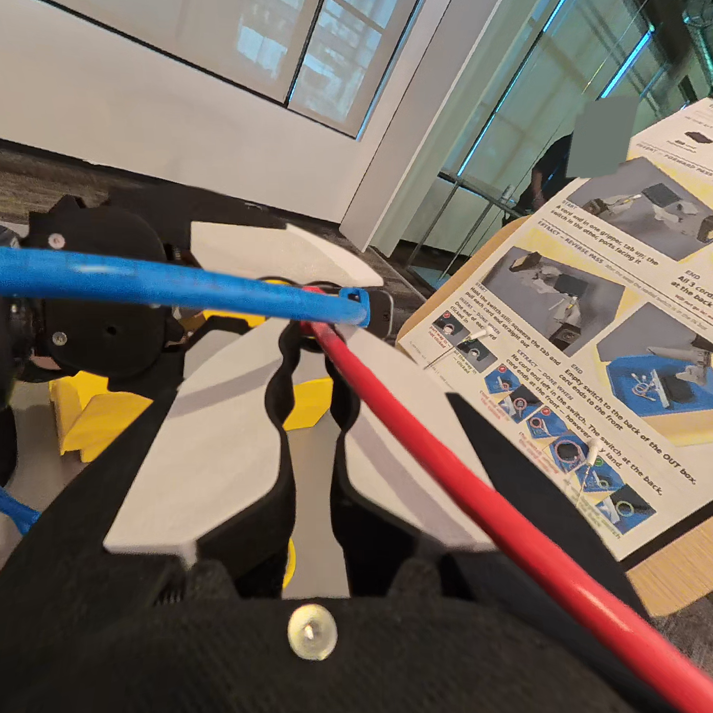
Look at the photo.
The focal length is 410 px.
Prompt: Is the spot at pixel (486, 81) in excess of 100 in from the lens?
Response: Yes.

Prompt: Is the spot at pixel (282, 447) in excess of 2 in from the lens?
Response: Yes.

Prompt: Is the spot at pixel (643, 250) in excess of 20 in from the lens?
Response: No.

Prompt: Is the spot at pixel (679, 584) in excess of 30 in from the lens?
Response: No.

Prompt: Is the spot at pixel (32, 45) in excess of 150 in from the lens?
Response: No.

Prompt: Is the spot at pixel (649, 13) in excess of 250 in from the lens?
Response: No.

